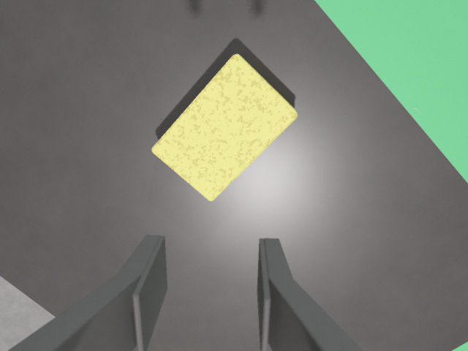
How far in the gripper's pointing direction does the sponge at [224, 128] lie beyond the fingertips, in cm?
approx. 19.0cm
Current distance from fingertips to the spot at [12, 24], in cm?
approx. 31.3cm
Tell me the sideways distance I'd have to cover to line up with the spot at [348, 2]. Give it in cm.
9.7cm to the right
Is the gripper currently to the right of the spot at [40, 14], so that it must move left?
yes
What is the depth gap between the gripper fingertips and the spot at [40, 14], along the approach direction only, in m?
approx. 0.222m
